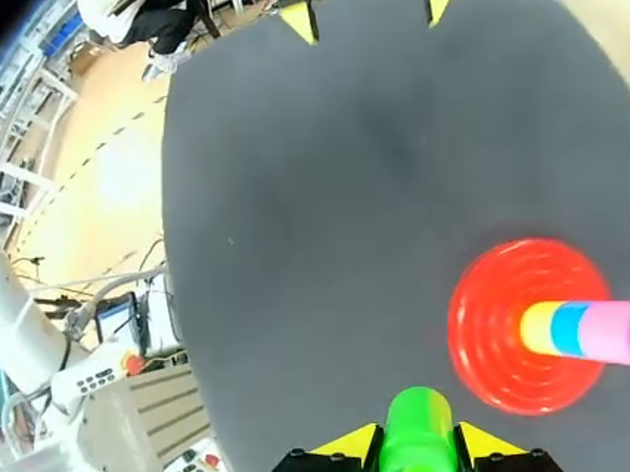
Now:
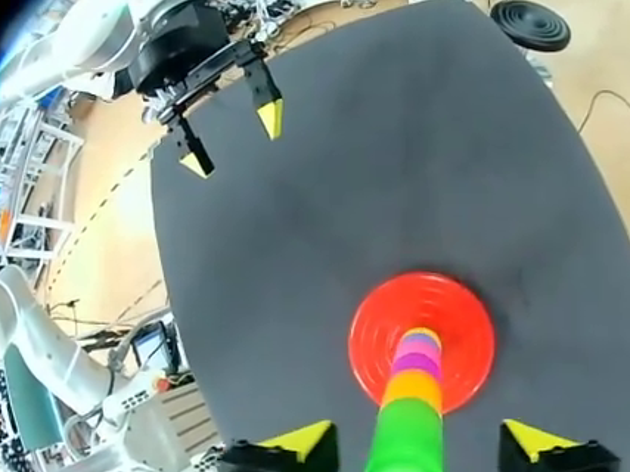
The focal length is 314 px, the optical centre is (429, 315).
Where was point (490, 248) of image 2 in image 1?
[605, 225]
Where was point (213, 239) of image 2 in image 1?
[249, 159]
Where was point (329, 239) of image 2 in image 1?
[430, 178]
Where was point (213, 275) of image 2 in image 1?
[240, 204]
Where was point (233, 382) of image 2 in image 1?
[250, 362]
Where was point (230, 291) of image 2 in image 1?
[266, 228]
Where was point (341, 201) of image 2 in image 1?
[447, 139]
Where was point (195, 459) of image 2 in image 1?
[171, 469]
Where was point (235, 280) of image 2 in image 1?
[276, 214]
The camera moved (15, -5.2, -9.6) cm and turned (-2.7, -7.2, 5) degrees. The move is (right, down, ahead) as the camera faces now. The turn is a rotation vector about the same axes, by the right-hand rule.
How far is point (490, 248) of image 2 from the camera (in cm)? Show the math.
Same point in image 1: (605, 225)
Lens distortion: too large to triangulate
Estimated depth: about 36.5 cm
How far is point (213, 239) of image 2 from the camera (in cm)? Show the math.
Same point in image 1: (249, 159)
Lens distortion: too large to triangulate
Estimated depth: about 37.8 cm
